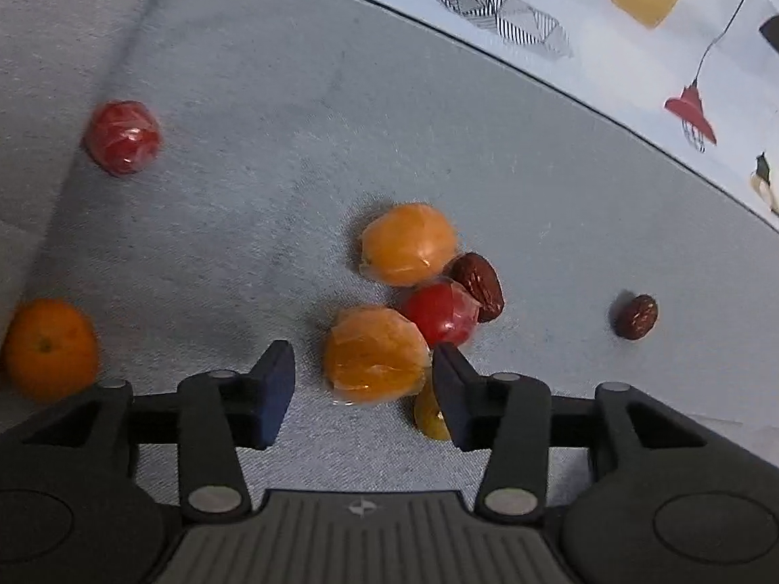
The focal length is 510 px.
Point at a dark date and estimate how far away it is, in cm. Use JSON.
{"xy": [478, 277], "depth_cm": 23.3}
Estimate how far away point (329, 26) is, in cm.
27.9
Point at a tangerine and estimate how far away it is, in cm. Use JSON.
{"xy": [51, 349], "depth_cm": 14.7}
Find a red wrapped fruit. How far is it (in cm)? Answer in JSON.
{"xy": [122, 136], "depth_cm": 18.7}
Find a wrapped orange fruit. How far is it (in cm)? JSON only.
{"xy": [376, 354], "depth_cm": 18.5}
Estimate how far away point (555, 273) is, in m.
0.272
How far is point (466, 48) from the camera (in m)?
0.318
